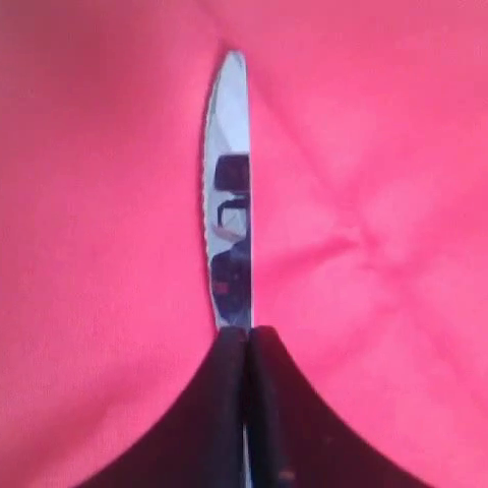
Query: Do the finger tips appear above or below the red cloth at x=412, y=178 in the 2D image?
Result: below
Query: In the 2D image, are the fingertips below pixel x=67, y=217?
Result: yes
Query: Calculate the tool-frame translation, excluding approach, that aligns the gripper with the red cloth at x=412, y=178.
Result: right: 54 mm, up: 31 mm
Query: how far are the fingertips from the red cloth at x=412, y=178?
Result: 84 mm
